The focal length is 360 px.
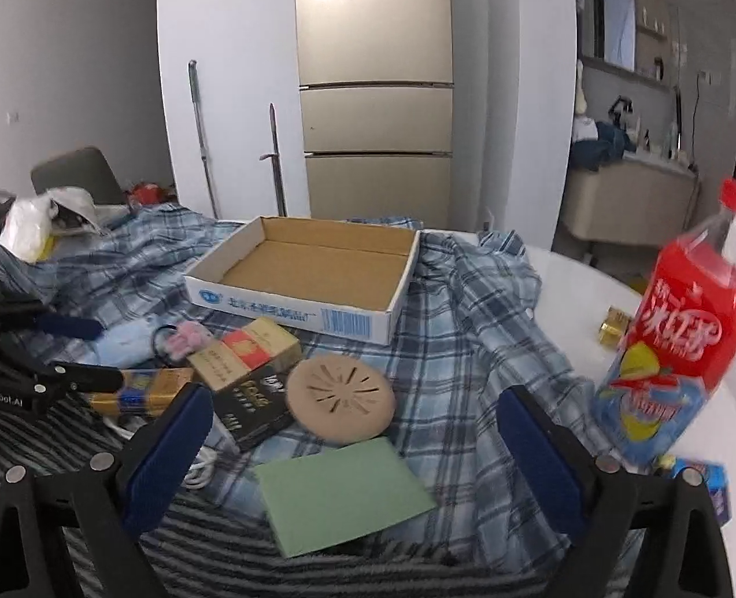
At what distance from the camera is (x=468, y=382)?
29.4cm

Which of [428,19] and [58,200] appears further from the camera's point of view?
[428,19]

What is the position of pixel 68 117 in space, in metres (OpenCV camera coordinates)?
(-2.383, -1.439, 1.789)

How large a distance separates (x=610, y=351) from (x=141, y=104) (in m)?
3.832

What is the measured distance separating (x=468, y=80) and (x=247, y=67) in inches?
42.81

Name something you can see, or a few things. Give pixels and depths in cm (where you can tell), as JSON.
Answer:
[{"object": "green card", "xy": [340, 492], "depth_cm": 19.6}, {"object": "red drink bottle", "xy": [687, 328]}, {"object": "plastic bag", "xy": [45, 218]}]

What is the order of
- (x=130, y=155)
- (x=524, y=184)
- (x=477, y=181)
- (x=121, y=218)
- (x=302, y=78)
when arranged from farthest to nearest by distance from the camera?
(x=130, y=155) → (x=477, y=181) → (x=524, y=184) → (x=302, y=78) → (x=121, y=218)

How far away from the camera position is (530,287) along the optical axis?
0.386 metres

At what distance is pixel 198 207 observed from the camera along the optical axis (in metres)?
1.868

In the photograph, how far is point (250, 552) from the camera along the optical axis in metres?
0.149

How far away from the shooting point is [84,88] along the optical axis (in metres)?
1.847

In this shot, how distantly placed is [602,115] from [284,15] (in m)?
1.678

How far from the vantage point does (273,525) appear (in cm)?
16.7

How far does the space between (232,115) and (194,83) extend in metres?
0.296

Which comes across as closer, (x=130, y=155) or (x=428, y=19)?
(x=428, y=19)

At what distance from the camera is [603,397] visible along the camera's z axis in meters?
0.233

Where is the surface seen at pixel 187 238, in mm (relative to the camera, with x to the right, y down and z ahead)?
(-311, -103, 550)

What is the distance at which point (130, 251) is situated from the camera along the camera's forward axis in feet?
1.579
